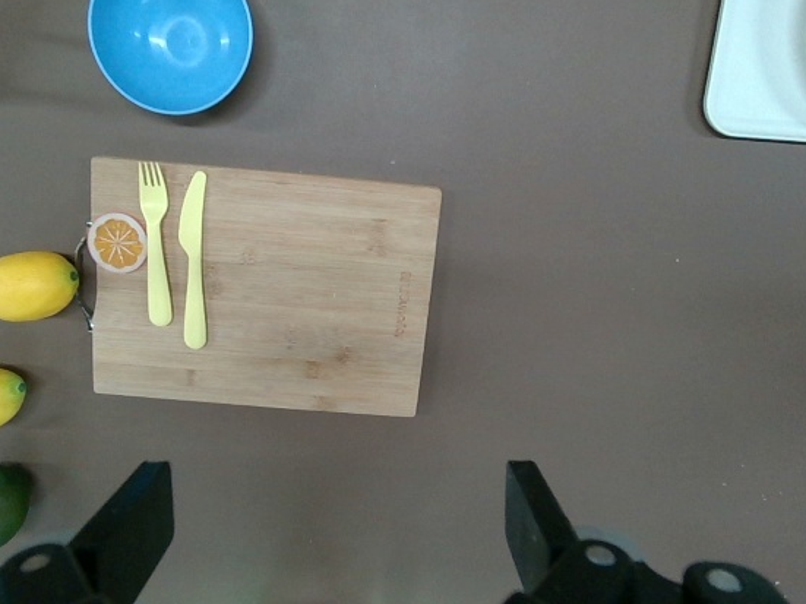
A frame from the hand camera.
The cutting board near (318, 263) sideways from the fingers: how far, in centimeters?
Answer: left: 4.7 cm
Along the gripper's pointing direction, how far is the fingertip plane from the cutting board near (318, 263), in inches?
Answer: 15.3 in
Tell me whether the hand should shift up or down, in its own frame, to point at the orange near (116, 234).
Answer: up
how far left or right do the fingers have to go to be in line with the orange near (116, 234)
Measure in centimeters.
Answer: left: 23.7 cm
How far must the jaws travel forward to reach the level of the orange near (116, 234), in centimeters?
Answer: 37.6 cm
